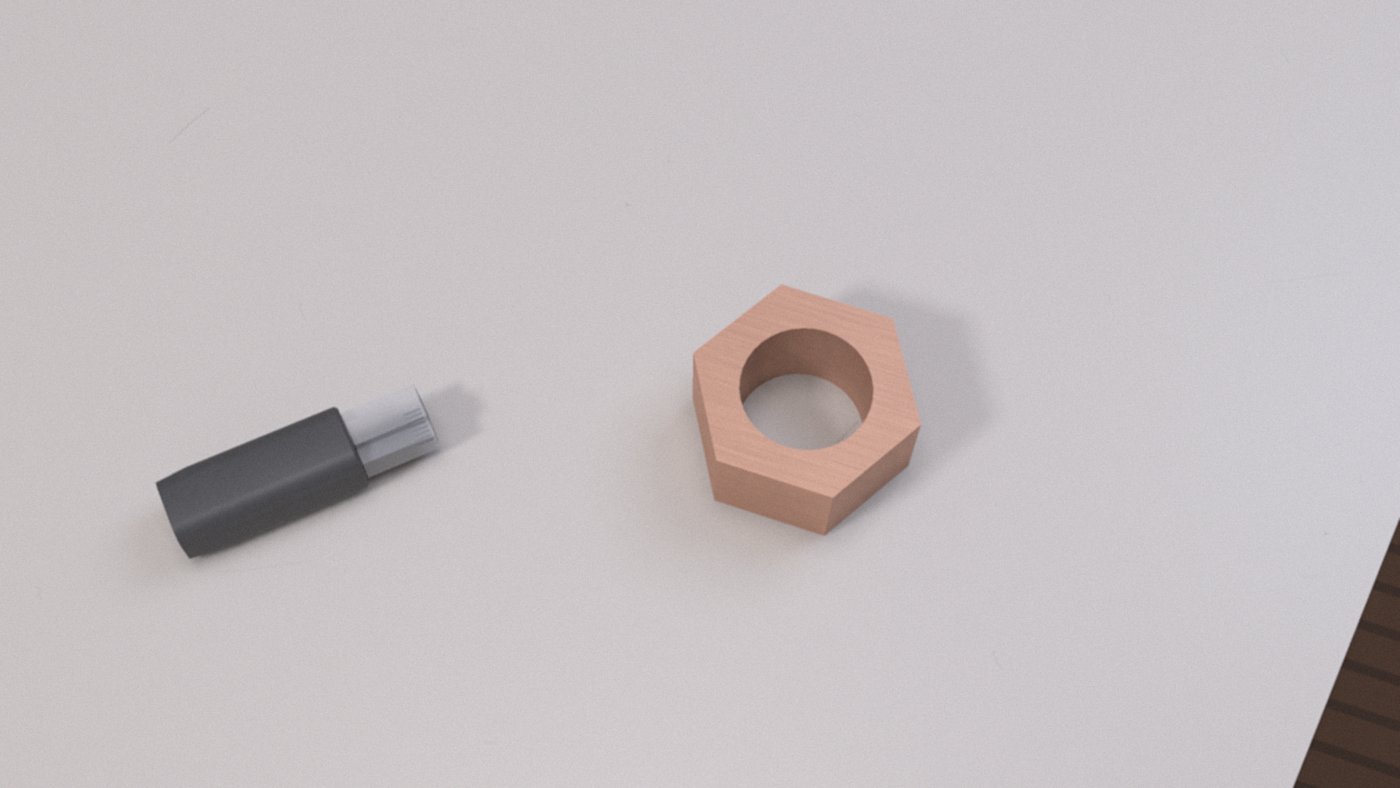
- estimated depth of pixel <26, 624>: 341 mm
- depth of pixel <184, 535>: 336 mm
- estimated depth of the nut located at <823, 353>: 355 mm
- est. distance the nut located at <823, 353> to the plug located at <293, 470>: 103 mm
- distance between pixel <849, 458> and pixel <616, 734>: 66 mm
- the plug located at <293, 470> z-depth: 340 mm
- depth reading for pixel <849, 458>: 335 mm
